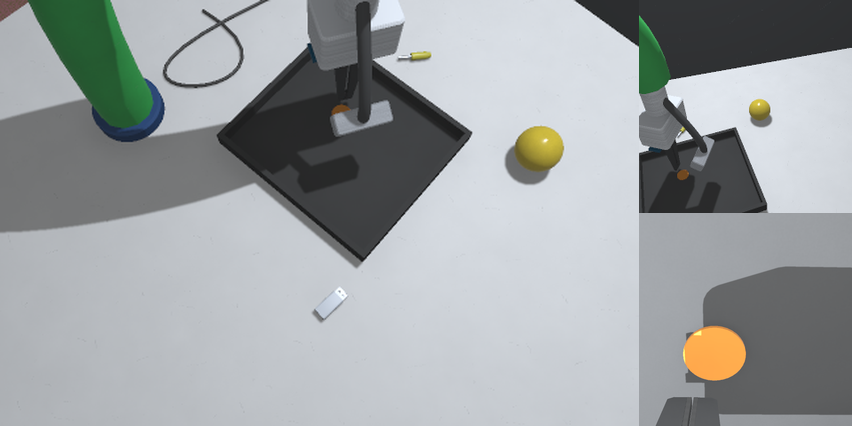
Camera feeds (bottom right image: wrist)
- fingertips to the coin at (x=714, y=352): right 0.8 cm / up 1.5 cm / forward 1.1 cm
